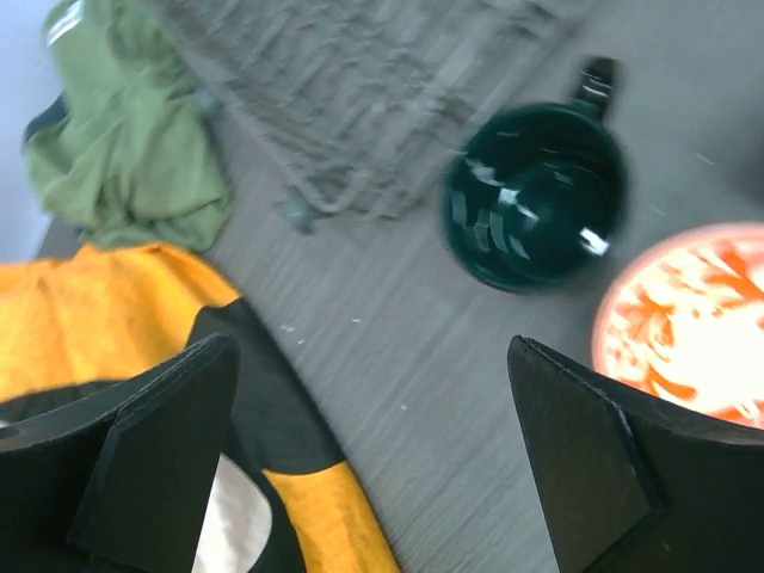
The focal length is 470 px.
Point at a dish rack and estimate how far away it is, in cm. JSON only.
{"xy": [362, 94], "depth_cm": 36.0}
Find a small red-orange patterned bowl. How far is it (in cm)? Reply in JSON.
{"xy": [681, 316], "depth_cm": 24.0}
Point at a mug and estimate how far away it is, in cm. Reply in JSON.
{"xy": [534, 191], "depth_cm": 27.0}
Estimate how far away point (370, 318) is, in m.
0.351
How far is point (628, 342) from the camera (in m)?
0.239
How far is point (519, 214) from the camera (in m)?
0.273
